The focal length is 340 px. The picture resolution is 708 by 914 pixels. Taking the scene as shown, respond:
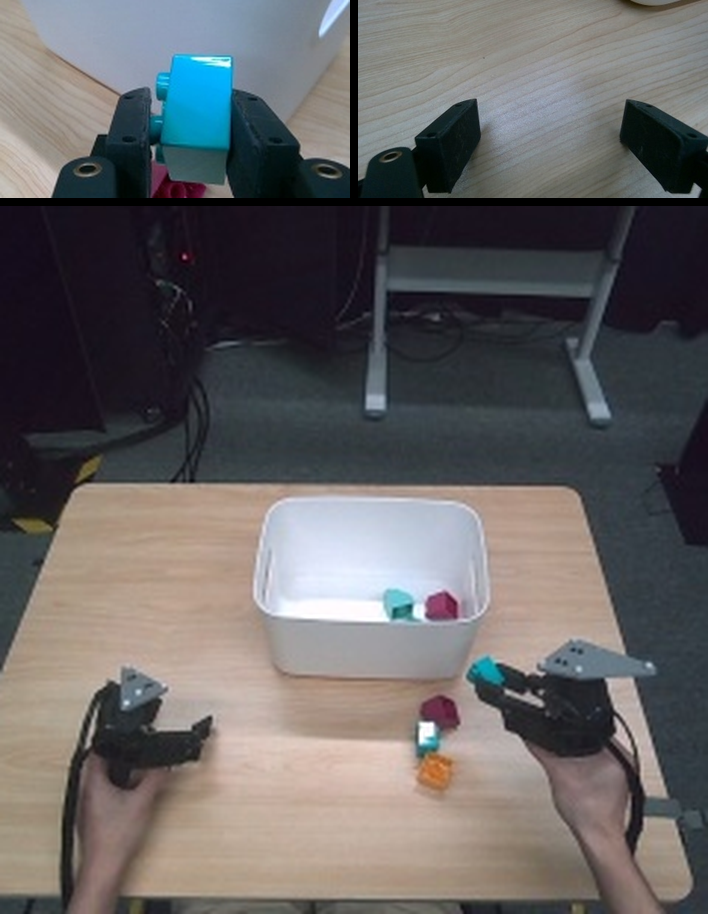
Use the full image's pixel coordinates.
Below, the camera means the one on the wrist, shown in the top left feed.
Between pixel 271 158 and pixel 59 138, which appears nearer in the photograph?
pixel 271 158

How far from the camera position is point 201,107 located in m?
0.10

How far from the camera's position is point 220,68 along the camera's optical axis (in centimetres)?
11.0

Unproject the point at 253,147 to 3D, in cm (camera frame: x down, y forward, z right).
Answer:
(1.1, 7.8, 1.8)

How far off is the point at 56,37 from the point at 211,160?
22.3cm

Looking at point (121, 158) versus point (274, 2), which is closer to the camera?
point (121, 158)

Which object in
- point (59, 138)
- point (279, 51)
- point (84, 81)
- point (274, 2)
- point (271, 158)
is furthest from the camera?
point (84, 81)

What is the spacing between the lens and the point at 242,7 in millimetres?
137

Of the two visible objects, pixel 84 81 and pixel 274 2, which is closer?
pixel 274 2

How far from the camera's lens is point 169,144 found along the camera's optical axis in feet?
0.31

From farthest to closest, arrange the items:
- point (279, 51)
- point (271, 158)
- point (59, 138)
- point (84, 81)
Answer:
point (84, 81) > point (59, 138) > point (279, 51) > point (271, 158)

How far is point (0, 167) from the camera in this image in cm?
24.7

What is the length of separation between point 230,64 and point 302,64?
92mm

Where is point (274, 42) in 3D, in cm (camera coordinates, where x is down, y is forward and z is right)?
(-2.5, 15.2, 4.4)

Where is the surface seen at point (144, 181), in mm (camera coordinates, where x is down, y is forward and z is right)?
(20, 79, -7)

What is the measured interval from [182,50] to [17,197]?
157 mm

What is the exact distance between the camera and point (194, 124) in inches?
3.79

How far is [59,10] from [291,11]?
0.16 m

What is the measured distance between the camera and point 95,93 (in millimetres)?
289

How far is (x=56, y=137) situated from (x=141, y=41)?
0.12 m

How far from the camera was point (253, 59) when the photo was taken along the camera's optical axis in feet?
0.52

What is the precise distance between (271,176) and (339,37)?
8.05 inches

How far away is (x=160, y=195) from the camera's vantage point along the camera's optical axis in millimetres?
199
